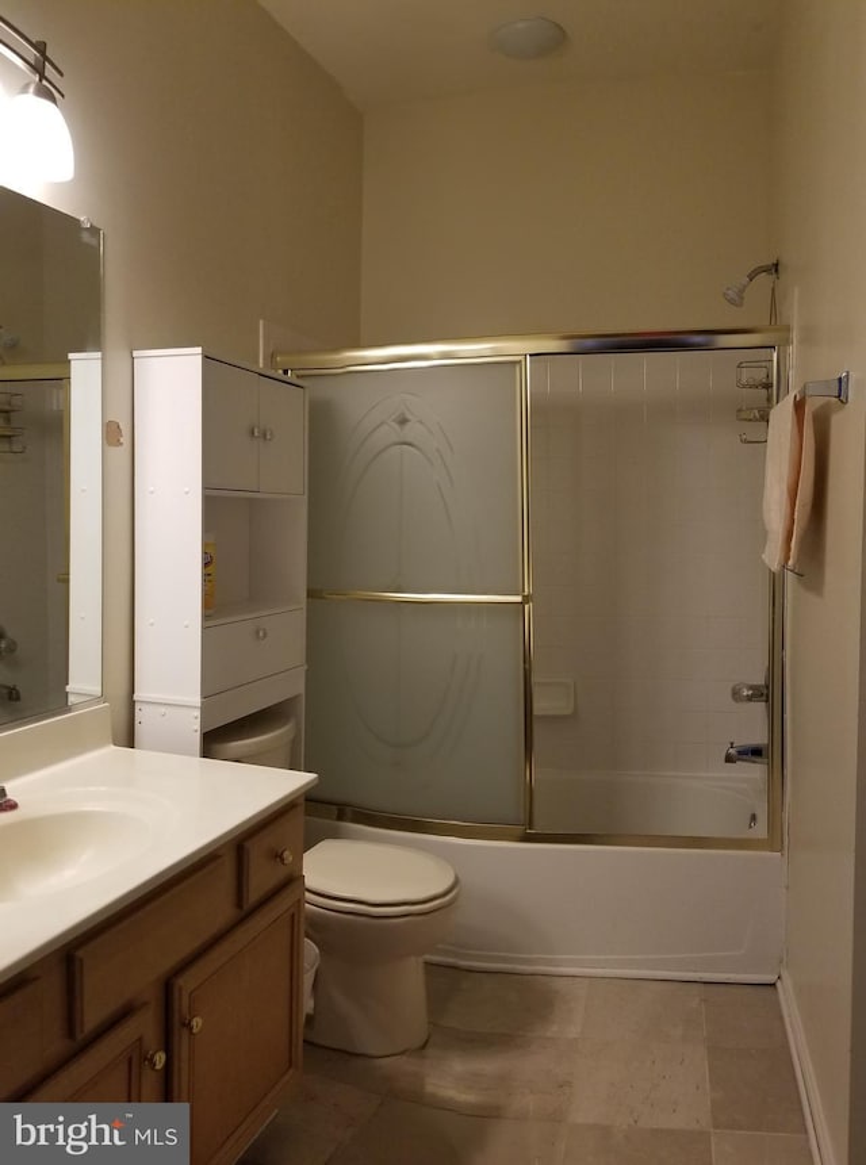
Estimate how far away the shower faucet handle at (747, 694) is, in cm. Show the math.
Edge pixels: (730, 693), (768, 693)
Real size ≈ 11.1 cm
Apparent size = 768 − 730 = 38 px
Focal length ≈ 930 px
Distance from the camera = focal length × real size / apparent size = 930 × 11.1 / 38 = 271.7 cm
